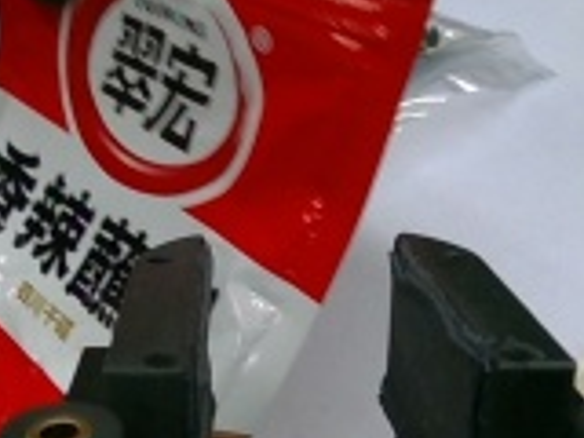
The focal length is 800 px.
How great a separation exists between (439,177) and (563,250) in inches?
2.59

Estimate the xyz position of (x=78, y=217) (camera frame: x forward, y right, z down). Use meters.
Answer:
(0.229, -0.063, 0.000)

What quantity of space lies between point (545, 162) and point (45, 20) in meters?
0.23

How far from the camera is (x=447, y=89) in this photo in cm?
38.4

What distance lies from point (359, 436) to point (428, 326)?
0.581ft

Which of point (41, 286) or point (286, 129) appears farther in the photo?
point (41, 286)

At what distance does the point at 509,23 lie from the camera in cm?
47.4

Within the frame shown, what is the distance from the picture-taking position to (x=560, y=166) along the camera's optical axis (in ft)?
1.19

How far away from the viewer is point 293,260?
0.619ft

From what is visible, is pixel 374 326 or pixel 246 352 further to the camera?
pixel 374 326

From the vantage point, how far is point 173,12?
201 mm

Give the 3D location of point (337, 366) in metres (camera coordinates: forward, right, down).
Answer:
(0.278, 0.016, 0.052)

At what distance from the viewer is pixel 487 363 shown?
74mm

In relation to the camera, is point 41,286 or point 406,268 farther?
point 41,286

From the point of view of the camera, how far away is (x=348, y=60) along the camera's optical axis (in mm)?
174

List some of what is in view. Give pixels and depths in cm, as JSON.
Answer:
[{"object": "pouch", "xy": [173, 136], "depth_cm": 20.8}]

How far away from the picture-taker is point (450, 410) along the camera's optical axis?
8.1 cm

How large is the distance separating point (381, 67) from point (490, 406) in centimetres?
10.8
